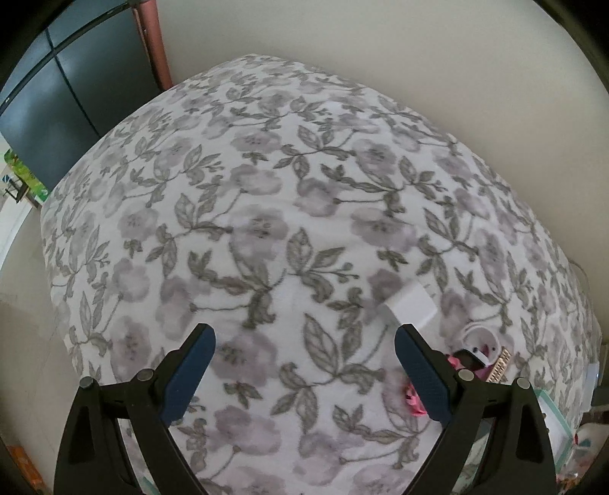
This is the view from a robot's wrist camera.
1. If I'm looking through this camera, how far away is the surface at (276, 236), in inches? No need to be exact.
10 in
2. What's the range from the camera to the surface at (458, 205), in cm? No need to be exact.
27 cm
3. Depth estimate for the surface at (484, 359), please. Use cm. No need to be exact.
17 cm
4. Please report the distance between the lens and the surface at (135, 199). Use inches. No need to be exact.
10 in
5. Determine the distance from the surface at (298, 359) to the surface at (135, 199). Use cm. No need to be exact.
30 cm
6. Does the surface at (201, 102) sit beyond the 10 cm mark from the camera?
Yep
